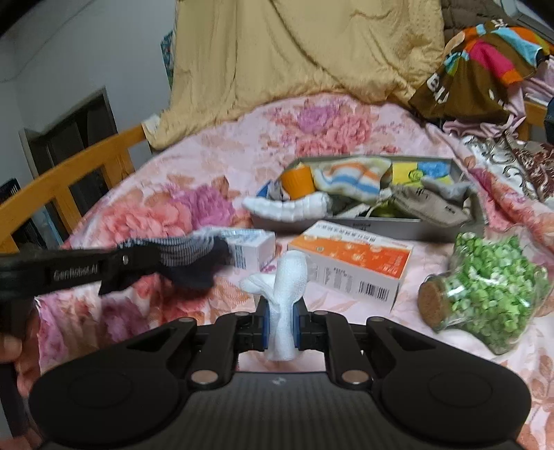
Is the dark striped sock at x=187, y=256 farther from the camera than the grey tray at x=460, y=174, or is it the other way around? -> The grey tray
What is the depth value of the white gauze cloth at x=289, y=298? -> Roughly 13.0 cm
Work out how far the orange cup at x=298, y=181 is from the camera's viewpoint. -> Roughly 35.6 cm
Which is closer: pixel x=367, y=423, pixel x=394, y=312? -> Pixel x=367, y=423
